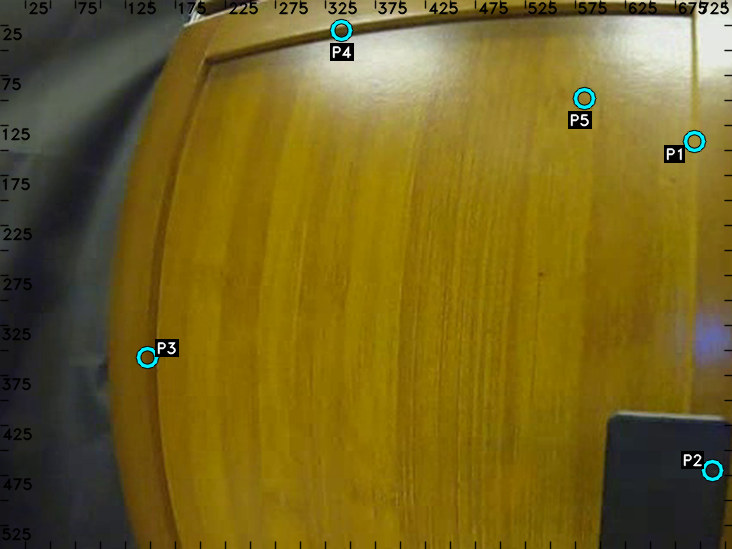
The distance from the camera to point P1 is 5.4 inches.
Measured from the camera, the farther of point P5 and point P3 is point P3.
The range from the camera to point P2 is 3.8 inches.
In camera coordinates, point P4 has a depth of 8.0 inches.
